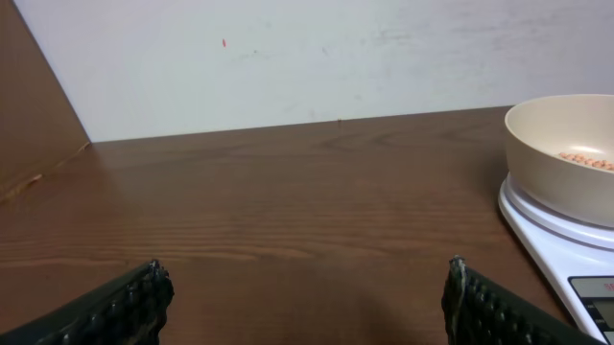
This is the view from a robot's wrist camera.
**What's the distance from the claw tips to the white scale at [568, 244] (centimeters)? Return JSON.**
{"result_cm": 27.8}

